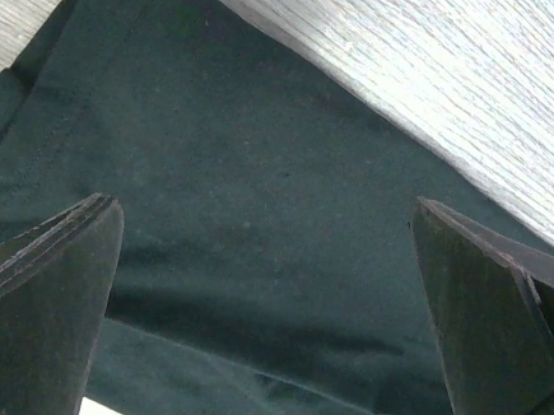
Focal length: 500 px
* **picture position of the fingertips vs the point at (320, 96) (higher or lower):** lower
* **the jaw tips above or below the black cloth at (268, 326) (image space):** above
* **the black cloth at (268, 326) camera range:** 25.6 centimetres
